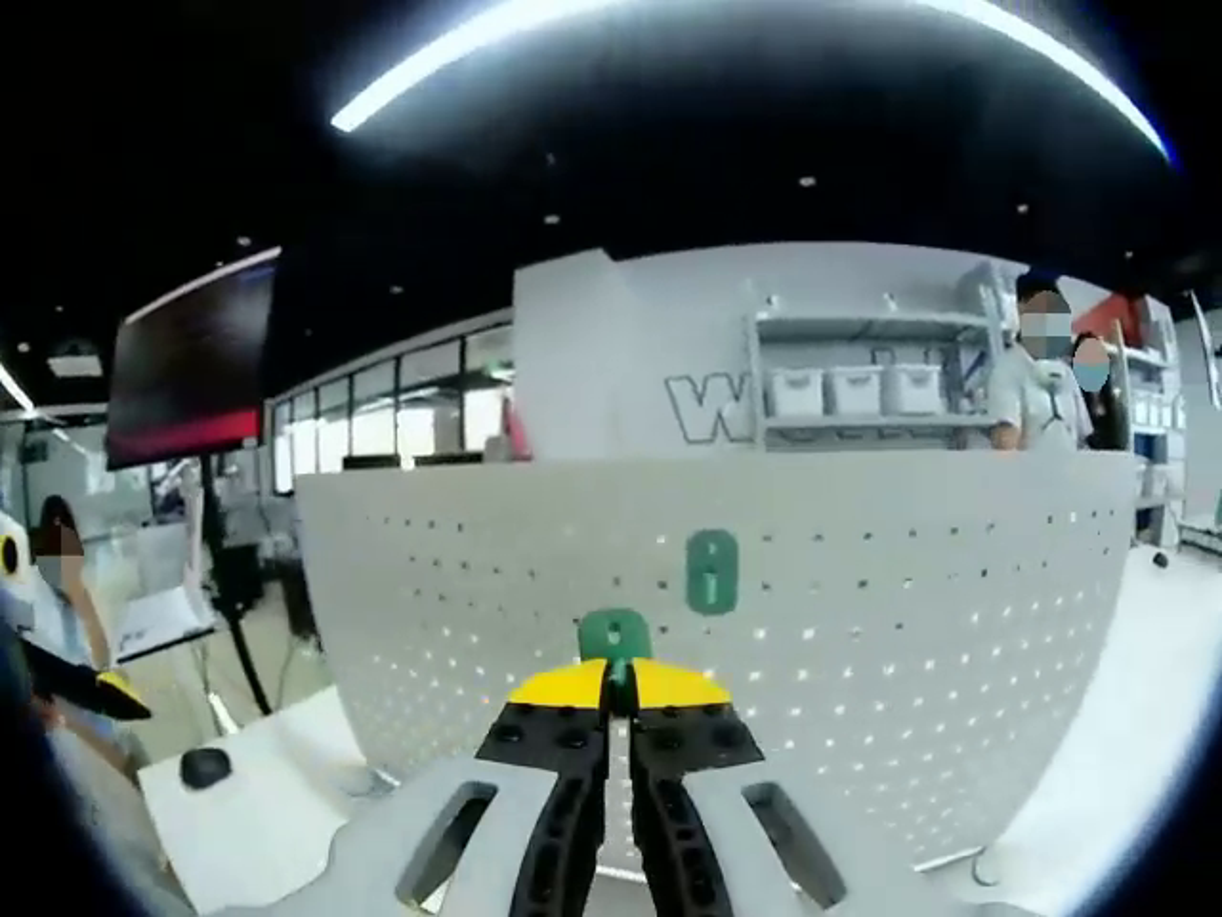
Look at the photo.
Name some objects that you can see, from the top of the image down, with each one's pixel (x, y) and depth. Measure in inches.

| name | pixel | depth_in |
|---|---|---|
| white metal shelf | [898, 325] | 71.7 |
| white storage bin | [905, 388] | 64.3 |
| white storage bin | [848, 390] | 70.7 |
| white storage bin | [795, 392] | 74.3 |
| white metal shelf | [820, 423] | 73.8 |
| white perforated pegboard | [923, 633] | 6.2 |

